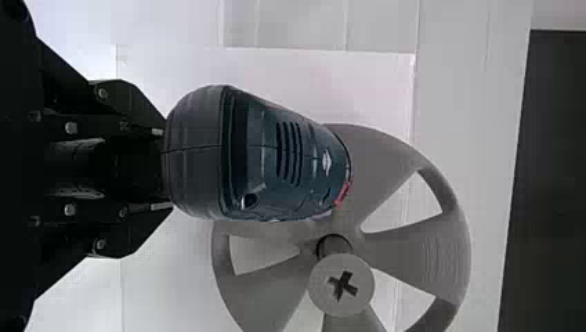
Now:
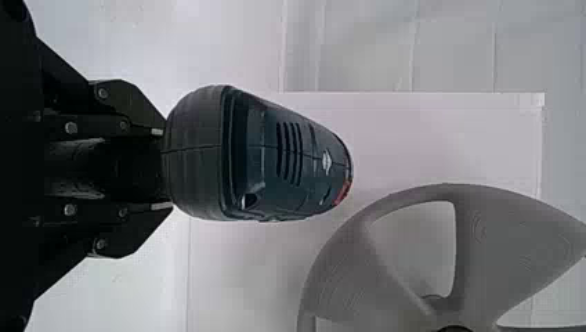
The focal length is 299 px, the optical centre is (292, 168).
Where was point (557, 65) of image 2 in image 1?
[469, 36]
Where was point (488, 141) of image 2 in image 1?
[371, 92]
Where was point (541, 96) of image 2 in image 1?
[412, 57]
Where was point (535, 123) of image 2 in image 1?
[407, 79]
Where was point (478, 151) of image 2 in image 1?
[363, 100]
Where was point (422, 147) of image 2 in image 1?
[319, 96]
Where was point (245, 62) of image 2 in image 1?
[175, 12]
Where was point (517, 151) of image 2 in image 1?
[392, 101]
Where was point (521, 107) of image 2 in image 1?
[397, 64]
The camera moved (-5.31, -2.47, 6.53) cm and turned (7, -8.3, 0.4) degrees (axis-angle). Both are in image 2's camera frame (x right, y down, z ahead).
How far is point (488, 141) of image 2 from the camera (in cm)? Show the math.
In image 1: (371, 92)
Lens distortion: small
Corrected for the turn = (371, 92) rotated by (-7, 8.3, -0.4) degrees = (417, 126)
Shift in x = 417 − 488 = -71 px
Pixels from centre = 417 − 292 = 125 px
Depth = (focal length × move right − pixels from centre × move ahead) ÷ shift = (299 × (-5.31) − 125 × 6.53) ÷ (-71) = (-1587.69 − 816.25) ÷ (-71) = -2403.94 ÷ (-71) = 33.9 cm
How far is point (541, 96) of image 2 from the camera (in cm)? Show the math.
In image 1: (412, 57)
Lens distortion: small
Corrected for the turn = (412, 57) rotated by (-7, 8.3, -0.4) degrees = (459, 90)
Shift in x = 459 − 541 = -82 px
Pixels from centre = 459 − 292 = 167 px
Depth = (focal length × move right − pixels from centre × move ahead) ÷ shift = (299 × (-5.31) − 167 × 6.53) ÷ (-82) = (-1587.69 − 1090.51) ÷ (-82) = -2678.2 ÷ (-82) = 32.7 cm
